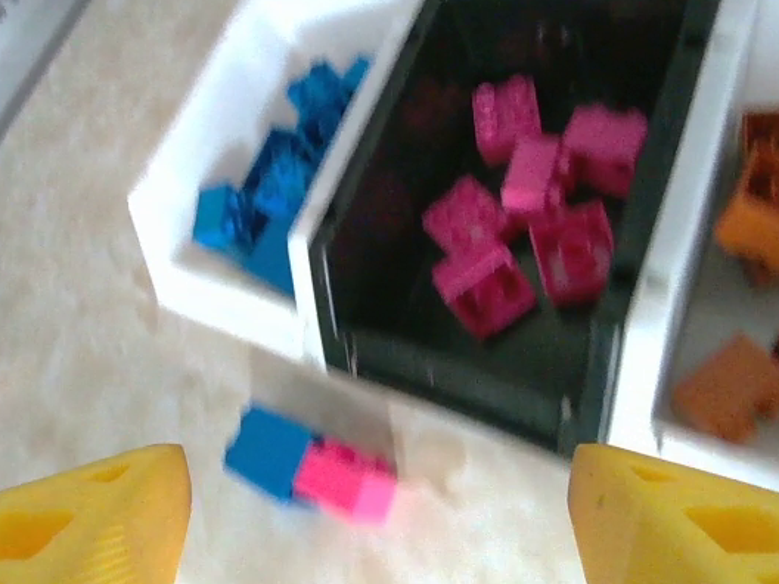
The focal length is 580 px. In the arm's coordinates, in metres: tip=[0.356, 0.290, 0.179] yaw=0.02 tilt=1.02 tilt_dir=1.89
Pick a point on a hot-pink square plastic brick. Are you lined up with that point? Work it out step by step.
Hot-pink square plastic brick: pixel (571, 242)
Spot straight below the gripper: (563, 530)
Offset right in the image: about 0.024 m
Offset up in the image: about 0.108 m
Image right, in the arm's axes = (cos(yaw), sin(yaw)) = (cos(0.02), sin(0.02)) = (1.000, 0.020)
Image up, in the arm's axes = (-sin(yaw), cos(yaw)) = (-0.020, 1.000)
Move = offset right * image right + offset up * image up = 0.024 * (1.000, 0.020) + 0.108 * (-0.020, 1.000) = (0.022, 0.108) m
Goal = tip + move = (0.356, 0.290) + (0.022, 0.108) = (0.378, 0.398) m
Length of the move = sqrt(0.022^2 + 0.108^2) = 0.110 m
Lined up (within 0.02 m)? 0.110 >= 0.02, so no
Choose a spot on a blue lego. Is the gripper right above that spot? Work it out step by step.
Blue lego: pixel (266, 452)
Spot straight below the gripper: (563, 530)
Offset right in the image: about -0.117 m
Offset up in the image: about 0.033 m
Image right, in the arm's axes = (cos(yaw), sin(yaw)) = (cos(0.02), sin(0.02)) = (1.000, 0.020)
Image up, in the arm's axes = (-sin(yaw), cos(yaw)) = (-0.020, 1.000)
Move = offset right * image right + offset up * image up = -0.117 * (1.000, 0.020) + 0.033 * (-0.020, 1.000) = (-0.118, 0.031) m
Goal = tip + move = (0.356, 0.290) + (-0.118, 0.031) = (0.238, 0.321) m
Length of the move = sqrt((-0.118)^2 + 0.031^2) = 0.122 m
Lined up (within 0.02 m)? 0.122 >= 0.02, so no
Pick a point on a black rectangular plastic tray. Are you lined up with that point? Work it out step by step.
Black rectangular plastic tray: pixel (620, 42)
Spot straight below the gripper: (563, 530)
Offset right in the image: about 0.061 m
Offset up in the image: about 0.179 m
Image right, in the arm's axes = (cos(yaw), sin(yaw)) = (cos(0.02), sin(0.02)) = (1.000, 0.020)
Image up, in the arm's axes = (-sin(yaw), cos(yaw)) = (-0.020, 1.000)
Move = offset right * image right + offset up * image up = 0.061 * (1.000, 0.020) + 0.179 * (-0.020, 1.000) = (0.057, 0.180) m
Goal = tip + move = (0.356, 0.290) + (0.057, 0.180) = (0.413, 0.470) m
Length of the move = sqrt(0.057^2 + 0.180^2) = 0.189 m
Lined up (within 0.02 m)? 0.189 >= 0.02, so no
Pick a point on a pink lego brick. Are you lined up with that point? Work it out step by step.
Pink lego brick: pixel (483, 285)
Spot straight below the gripper: (563, 530)
Offset right in the image: about -0.014 m
Offset up in the image: about 0.095 m
Image right, in the arm's axes = (cos(yaw), sin(yaw)) = (cos(0.02), sin(0.02)) = (1.000, 0.020)
Image up, in the arm's axes = (-sin(yaw), cos(yaw)) = (-0.020, 1.000)
Move = offset right * image right + offset up * image up = -0.014 * (1.000, 0.020) + 0.095 * (-0.020, 1.000) = (-0.016, 0.095) m
Goal = tip + move = (0.356, 0.290) + (-0.016, 0.095) = (0.340, 0.385) m
Length of the move = sqrt((-0.016)^2 + 0.095^2) = 0.096 m
Lined up (within 0.02 m)? 0.096 >= 0.02, so no
